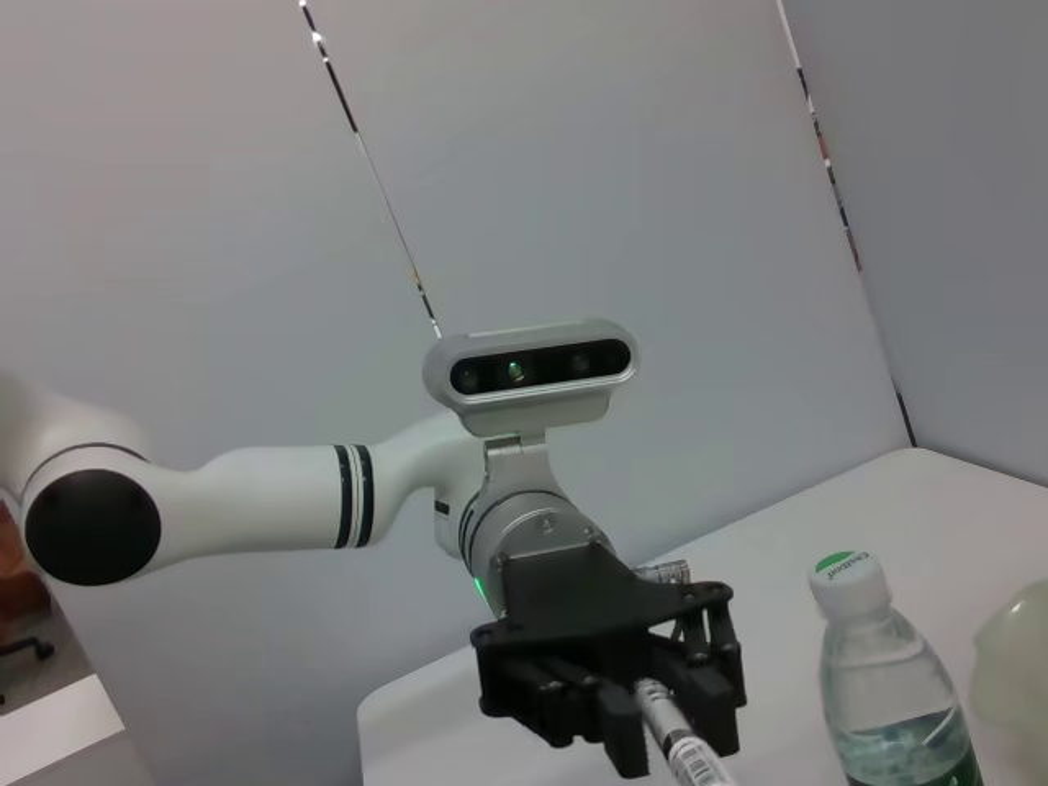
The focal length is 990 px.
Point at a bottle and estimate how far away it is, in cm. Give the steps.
Position in the image: (893, 713)
Edge pixels: (823, 695), (939, 660)
Size in the image = √((939 − 823)² + (695 − 660)²) = 121 px
Actual size ≈ 5.3 cm
Depth = focal length × actual size / size in the image = 990 × 5.3 / 121 = 43.4 cm
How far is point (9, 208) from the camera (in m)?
0.814
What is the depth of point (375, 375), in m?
0.894
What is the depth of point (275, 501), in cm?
53.4
